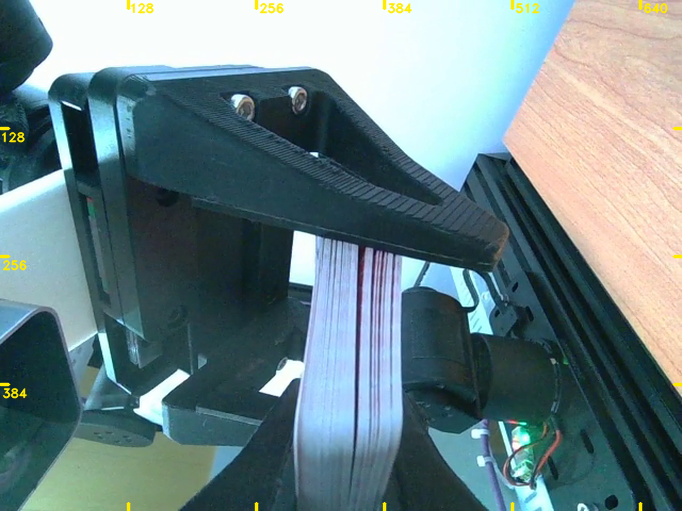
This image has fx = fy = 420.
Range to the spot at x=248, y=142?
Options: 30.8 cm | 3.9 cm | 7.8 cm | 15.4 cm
7.8 cm
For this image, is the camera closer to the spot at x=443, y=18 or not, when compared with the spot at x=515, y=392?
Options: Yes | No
No
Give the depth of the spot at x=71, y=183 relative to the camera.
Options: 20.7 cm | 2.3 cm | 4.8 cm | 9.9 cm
9.9 cm
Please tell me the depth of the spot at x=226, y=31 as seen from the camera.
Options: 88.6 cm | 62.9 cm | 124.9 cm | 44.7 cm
44.7 cm
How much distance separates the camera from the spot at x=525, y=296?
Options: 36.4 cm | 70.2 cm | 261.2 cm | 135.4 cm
36.4 cm
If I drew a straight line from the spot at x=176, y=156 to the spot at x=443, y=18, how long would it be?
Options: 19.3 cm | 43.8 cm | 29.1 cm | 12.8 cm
43.8 cm
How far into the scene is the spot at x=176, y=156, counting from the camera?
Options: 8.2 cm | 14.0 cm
8.2 cm
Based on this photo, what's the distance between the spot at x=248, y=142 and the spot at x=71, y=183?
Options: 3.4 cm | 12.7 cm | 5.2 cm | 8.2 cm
5.2 cm
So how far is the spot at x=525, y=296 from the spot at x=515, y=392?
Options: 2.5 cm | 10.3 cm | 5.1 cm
10.3 cm
